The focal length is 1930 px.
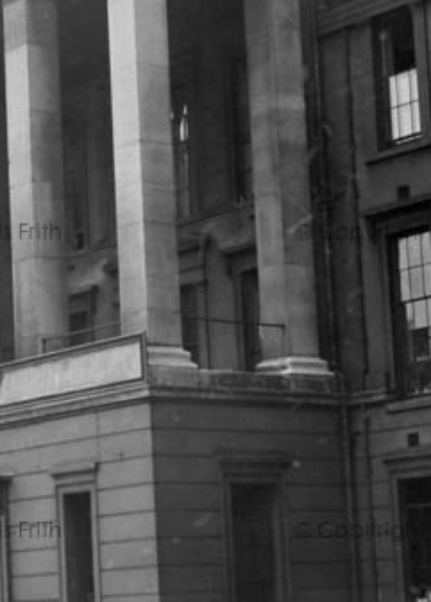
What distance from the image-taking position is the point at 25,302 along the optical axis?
125 feet

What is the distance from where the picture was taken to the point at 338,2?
39.0m

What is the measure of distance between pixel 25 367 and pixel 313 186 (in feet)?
22.4

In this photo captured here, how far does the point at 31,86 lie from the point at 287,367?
7.63m

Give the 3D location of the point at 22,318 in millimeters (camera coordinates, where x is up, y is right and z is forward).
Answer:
(-355, -3831, 38346)

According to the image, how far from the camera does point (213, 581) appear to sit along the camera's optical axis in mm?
35680

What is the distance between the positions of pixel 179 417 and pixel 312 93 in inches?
304

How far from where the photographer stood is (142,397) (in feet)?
115

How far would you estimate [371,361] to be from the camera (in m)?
38.0

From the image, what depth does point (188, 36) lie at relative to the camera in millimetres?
42005

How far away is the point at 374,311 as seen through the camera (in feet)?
125

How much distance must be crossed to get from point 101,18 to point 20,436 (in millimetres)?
10092

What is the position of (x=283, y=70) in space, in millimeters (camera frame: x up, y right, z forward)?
(4582, 1351, 38331)

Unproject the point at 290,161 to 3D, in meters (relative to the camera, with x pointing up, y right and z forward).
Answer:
(2.75, 1.48, 38.05)

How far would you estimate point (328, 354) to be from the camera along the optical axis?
3861 centimetres

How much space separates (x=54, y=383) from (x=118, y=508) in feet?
9.82

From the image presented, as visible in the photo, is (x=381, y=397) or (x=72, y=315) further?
(x=72, y=315)

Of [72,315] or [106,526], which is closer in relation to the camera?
[106,526]

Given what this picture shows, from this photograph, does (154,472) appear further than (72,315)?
No

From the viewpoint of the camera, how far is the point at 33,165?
126ft

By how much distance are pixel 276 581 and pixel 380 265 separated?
21.2 feet
